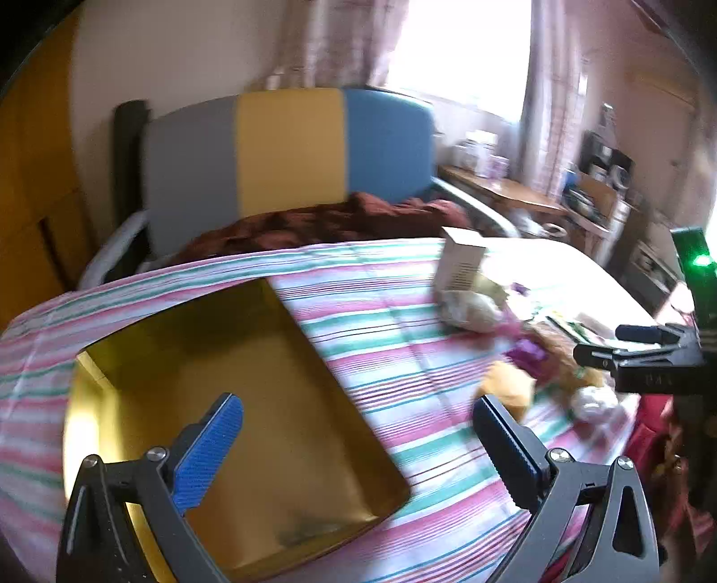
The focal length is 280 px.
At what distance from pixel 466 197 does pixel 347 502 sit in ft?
3.362

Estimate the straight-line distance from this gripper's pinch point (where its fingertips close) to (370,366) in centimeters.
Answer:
16.5

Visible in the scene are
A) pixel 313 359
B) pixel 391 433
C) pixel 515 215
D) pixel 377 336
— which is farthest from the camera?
pixel 515 215

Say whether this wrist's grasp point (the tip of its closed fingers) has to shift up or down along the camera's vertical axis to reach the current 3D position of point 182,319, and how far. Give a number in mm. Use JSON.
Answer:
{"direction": "up", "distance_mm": 29}

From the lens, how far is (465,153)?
115.8 cm

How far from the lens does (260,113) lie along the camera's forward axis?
0.705 metres

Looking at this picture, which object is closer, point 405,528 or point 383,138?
point 405,528

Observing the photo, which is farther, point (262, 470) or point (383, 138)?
point (383, 138)

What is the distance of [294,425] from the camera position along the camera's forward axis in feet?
0.776

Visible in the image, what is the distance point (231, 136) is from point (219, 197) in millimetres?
221

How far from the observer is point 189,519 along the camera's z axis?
149 millimetres

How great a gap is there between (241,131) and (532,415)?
1.040 m

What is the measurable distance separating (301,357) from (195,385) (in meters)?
0.124

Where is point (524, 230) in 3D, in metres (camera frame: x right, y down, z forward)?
(0.753, -0.378, 1.031)

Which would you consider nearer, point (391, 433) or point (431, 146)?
point (391, 433)

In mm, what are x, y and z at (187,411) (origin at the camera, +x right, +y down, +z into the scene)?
(-172, 98, 229)

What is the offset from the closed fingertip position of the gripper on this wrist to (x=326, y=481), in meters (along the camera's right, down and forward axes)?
(-0.026, 0.105, 0.068)

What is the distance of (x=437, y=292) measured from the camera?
40.6 cm

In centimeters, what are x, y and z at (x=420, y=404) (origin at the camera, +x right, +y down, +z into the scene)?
(6.3, 8.9, 26.0)

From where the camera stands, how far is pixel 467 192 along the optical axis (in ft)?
3.552

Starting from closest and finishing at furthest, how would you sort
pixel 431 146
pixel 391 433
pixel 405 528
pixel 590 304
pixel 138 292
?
pixel 405 528, pixel 391 433, pixel 138 292, pixel 590 304, pixel 431 146

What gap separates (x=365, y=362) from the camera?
29.6cm

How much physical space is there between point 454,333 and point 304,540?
0.958 ft

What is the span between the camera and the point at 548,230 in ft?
3.322

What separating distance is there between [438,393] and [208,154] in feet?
3.150

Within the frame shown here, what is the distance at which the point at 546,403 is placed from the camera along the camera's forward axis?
26.0cm

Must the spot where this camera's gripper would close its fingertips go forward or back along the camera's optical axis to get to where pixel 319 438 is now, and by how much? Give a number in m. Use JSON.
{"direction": "forward", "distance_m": 0.098}
